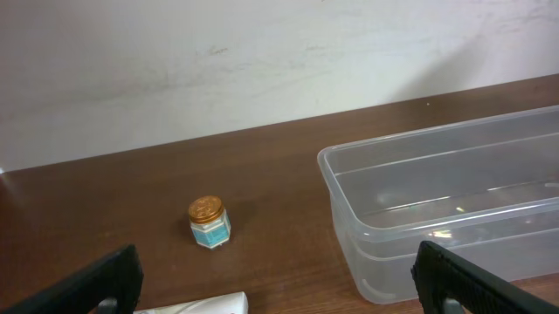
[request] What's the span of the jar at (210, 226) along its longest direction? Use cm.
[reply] 5.9 centimetres
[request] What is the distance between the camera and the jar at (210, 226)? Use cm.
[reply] 31.5 centimetres
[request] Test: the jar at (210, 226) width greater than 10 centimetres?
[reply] no
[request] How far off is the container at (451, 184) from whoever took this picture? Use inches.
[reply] 13.4 inches
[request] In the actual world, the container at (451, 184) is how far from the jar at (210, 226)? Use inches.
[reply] 11.3 inches
